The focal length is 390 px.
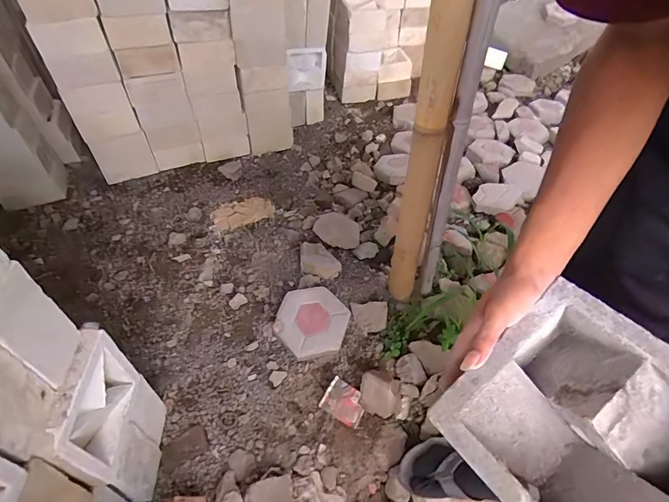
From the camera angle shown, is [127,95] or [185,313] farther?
[127,95]

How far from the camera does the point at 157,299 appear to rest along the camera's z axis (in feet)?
4.092

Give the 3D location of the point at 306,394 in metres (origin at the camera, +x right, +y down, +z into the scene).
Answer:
(-0.073, 0.376, 1.035)

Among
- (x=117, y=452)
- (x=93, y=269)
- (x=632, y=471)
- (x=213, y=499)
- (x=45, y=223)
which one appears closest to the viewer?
(x=632, y=471)

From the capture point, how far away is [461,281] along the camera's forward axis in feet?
4.272

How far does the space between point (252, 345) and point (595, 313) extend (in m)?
0.930

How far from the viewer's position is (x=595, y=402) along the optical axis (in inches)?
13.12

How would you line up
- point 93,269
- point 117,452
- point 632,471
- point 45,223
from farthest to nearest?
point 45,223
point 93,269
point 117,452
point 632,471

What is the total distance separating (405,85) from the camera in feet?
7.782

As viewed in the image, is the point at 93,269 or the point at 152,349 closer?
the point at 152,349

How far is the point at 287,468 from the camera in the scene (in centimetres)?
91.7

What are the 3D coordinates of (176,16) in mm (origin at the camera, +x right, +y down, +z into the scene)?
(-507, -756, 1270)

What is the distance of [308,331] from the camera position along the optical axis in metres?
1.090

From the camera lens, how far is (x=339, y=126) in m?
2.103

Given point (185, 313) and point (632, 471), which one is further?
point (185, 313)

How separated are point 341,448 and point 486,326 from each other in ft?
2.354

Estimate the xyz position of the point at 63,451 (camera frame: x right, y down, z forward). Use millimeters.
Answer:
(-402, 298, 602)

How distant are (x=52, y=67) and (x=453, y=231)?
1395 mm

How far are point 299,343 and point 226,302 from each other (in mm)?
305

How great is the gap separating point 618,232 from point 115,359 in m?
0.823

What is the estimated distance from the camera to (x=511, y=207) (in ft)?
5.095

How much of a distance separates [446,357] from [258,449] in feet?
1.743

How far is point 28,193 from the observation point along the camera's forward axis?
4.835 ft
